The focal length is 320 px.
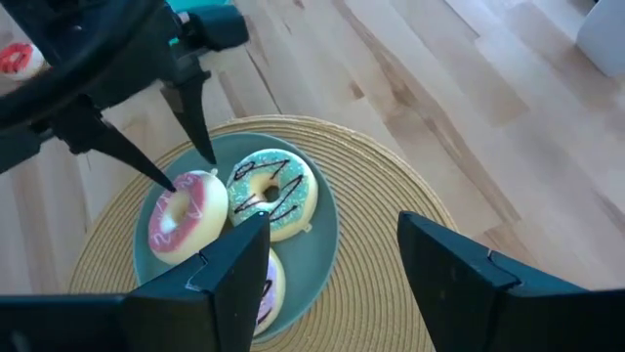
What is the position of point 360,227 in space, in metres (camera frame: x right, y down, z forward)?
(0.045, 0.046, 0.285)

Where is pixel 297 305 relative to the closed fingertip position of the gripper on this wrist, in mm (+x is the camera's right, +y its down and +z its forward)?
(-21, 86, 148)

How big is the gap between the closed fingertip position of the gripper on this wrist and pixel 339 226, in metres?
0.161

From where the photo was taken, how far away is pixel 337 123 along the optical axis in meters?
0.326

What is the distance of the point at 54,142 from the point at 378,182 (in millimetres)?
359

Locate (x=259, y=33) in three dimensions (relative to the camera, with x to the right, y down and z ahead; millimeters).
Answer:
(-60, -168, 375)

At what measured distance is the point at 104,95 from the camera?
0.201 meters

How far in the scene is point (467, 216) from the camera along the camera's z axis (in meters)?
0.283

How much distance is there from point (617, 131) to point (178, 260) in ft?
1.329

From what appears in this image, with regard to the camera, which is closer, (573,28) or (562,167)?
(562,167)

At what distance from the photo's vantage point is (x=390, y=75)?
0.338 meters

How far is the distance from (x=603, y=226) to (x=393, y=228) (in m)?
0.177

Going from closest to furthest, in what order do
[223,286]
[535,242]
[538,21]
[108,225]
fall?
[223,286], [535,242], [108,225], [538,21]

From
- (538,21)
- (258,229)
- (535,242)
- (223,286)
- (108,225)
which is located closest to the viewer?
(223,286)

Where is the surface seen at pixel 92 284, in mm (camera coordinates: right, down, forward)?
(-204, 101, 295)

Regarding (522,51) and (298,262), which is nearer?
(298,262)

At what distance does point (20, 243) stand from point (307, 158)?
0.304 metres

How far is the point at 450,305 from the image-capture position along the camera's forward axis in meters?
0.077

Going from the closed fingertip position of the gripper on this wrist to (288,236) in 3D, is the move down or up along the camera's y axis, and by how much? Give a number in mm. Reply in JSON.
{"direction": "down", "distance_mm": 32}

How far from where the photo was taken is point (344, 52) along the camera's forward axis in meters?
0.354

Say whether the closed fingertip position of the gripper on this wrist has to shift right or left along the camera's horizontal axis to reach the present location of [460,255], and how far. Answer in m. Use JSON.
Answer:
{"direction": "right", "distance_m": 0.024}

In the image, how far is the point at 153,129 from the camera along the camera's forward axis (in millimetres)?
346

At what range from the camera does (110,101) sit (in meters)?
0.206

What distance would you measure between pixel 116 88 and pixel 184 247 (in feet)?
0.394

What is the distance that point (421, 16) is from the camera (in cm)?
36.0

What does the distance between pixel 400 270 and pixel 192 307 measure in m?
0.248
